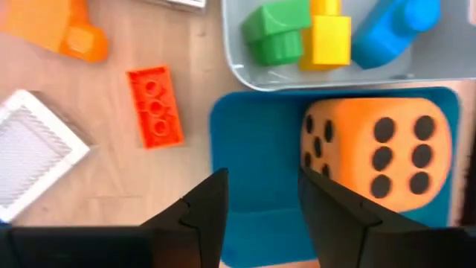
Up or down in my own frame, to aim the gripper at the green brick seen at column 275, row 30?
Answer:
up
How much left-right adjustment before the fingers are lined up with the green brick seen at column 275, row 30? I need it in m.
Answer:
right 0.012
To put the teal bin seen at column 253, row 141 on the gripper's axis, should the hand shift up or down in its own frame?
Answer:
down
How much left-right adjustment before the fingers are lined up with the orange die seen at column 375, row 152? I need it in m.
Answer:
right 0.079
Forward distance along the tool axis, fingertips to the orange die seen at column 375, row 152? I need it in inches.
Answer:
1.9
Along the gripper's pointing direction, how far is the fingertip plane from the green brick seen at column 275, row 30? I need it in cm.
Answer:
6.9
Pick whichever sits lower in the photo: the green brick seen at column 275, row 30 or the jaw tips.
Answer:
the jaw tips
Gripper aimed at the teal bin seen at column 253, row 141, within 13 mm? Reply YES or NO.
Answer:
NO
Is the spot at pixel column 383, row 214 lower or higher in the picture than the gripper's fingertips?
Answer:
lower
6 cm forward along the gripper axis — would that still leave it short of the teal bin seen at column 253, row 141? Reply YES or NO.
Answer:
YES
